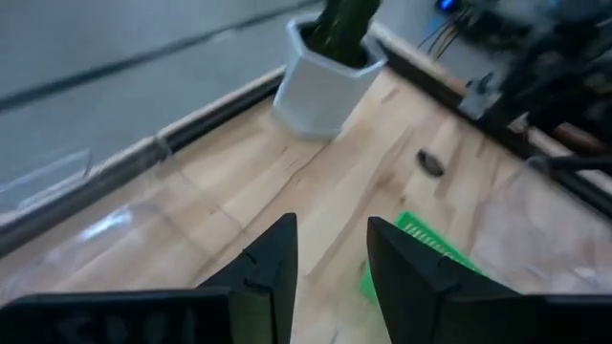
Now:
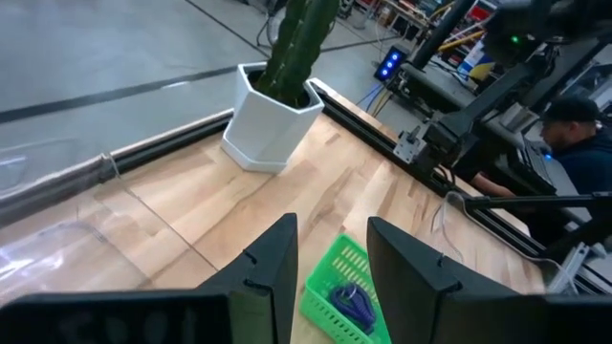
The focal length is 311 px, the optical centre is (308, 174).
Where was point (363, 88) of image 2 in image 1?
[426, 25]
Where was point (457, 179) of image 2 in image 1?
[536, 132]
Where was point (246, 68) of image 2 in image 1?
[297, 25]
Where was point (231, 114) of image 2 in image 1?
[282, 75]
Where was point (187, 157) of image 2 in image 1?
[240, 128]
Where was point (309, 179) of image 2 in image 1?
[366, 144]
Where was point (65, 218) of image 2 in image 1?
[132, 199]
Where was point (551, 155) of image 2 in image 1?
out of view
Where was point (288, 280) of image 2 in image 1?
on the gripper
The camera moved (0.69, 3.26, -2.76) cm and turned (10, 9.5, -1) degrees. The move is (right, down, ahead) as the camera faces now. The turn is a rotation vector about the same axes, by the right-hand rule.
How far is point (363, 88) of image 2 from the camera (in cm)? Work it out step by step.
Same point in image 1: (426, 25)
Lens distortion: small
Without the rotation = (426, 25) rotated by (-10, -9.5, 1) degrees = (366, 94)
Parallax in y = 94 - 88 = 6 px, too small to triangulate
Depth ≈ 286.0 cm
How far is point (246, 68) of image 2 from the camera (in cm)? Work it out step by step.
Same point in image 1: (297, 25)
Lens distortion: small
Without the rotation = (297, 25) rotated by (-10, -9.5, 1) degrees = (249, 85)
Parallax in y = 85 - 68 = 17 px
Pixels from centre = 85 - 174 = -89 px
Depth = (focal length · move down - pixels from centre · move ahead) / parallax = (311 · 3.26 - (-89) · (-2.76)) / 17 = (1013.86 - 245.64) / 17 = 768.22 / 17 = 45.2 cm
